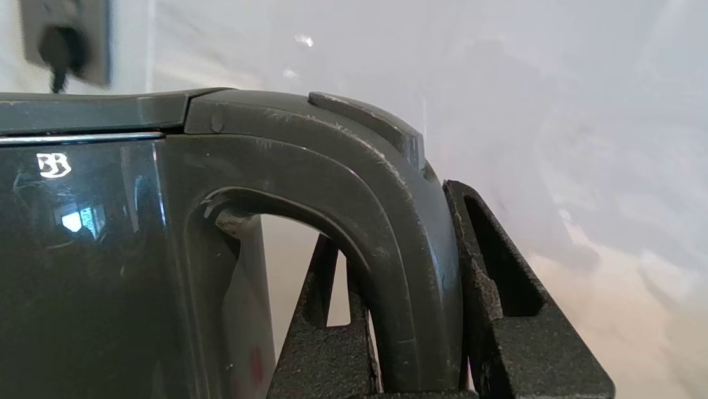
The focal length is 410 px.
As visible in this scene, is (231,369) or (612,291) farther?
(612,291)

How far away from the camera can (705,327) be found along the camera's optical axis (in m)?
0.292

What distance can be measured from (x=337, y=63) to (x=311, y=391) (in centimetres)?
28.3

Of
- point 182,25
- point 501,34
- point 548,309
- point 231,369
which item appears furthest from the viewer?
point 182,25

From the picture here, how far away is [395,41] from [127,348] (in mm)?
266

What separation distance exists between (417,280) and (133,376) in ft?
0.232

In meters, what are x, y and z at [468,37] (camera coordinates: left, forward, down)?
(-0.080, 0.283, -0.113)

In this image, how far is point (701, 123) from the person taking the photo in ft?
0.836

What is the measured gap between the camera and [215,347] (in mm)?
100

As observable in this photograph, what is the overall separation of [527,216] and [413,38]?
6.24 inches

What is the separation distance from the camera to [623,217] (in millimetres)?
287

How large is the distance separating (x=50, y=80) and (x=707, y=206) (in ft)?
1.851

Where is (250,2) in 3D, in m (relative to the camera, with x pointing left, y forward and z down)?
(0.080, 0.323, -0.152)

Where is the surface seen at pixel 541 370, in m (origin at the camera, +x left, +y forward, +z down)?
(-0.031, 0.065, 0.028)

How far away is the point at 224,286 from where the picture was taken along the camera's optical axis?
104mm

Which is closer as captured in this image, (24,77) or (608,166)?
(608,166)

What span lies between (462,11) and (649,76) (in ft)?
0.429

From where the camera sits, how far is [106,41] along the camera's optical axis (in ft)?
1.215

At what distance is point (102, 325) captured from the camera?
0.094 metres

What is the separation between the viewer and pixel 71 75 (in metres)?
0.390

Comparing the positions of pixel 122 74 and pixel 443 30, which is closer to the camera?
pixel 443 30

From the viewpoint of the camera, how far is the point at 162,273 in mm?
93

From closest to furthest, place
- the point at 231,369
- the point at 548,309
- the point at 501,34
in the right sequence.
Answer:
the point at 548,309
the point at 231,369
the point at 501,34
